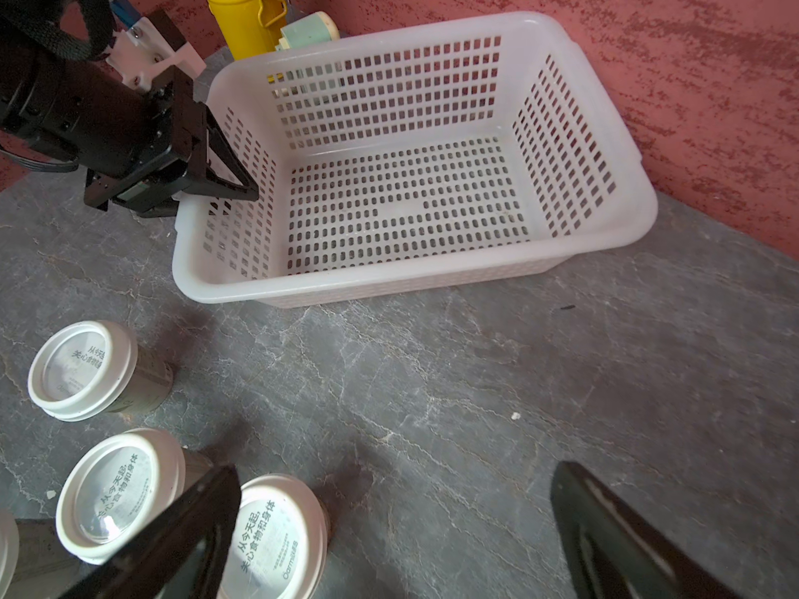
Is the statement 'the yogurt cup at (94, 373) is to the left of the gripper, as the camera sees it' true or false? true
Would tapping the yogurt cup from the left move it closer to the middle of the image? yes
